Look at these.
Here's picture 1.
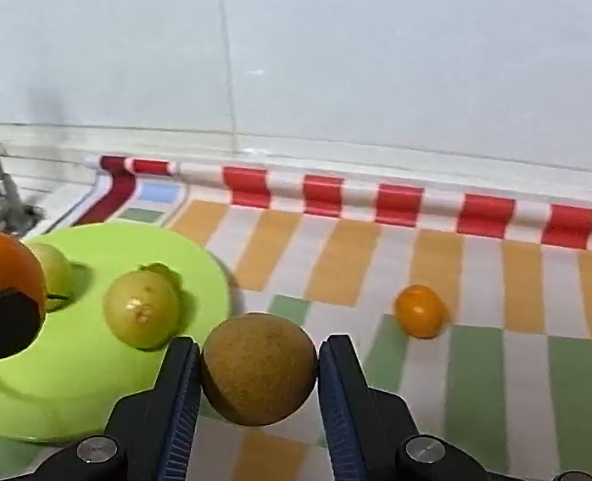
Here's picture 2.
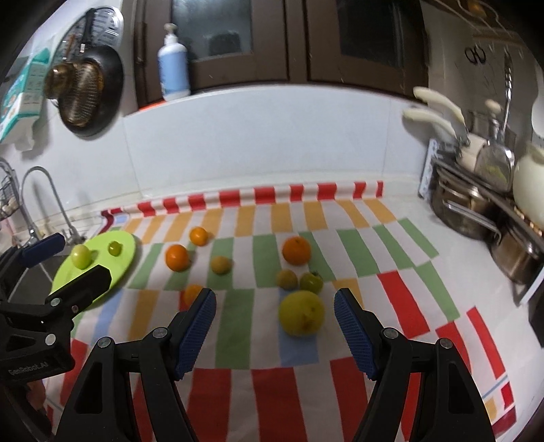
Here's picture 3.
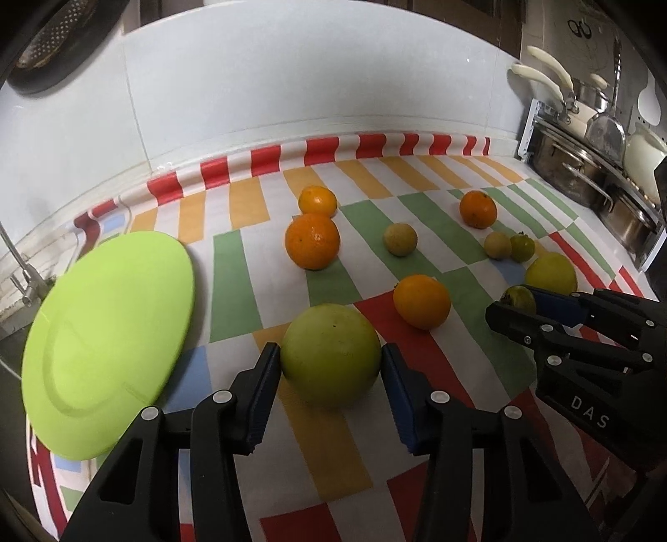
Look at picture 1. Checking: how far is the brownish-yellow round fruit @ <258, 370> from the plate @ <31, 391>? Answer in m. 0.244 m
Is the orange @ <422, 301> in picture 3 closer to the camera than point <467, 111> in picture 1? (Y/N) Y
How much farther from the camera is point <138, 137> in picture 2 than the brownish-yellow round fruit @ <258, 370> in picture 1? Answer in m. 0.233 m
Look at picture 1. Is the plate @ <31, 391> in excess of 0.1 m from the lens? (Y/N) Y
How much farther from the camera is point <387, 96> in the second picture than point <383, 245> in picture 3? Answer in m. 0.128 m
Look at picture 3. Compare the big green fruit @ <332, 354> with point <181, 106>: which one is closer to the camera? The big green fruit @ <332, 354>
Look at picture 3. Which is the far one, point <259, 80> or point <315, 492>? Point <259, 80>
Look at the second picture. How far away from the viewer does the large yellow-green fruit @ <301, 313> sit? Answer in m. 0.185 m
